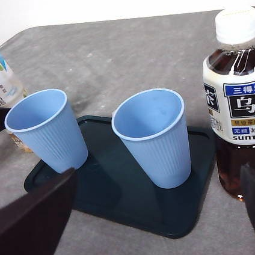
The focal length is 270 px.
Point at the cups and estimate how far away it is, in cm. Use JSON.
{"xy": [48, 130], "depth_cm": 32.9}
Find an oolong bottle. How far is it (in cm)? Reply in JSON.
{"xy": [241, 105], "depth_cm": 21.8}
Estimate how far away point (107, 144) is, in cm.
42.1
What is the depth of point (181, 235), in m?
0.295
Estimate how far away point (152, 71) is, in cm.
55.4
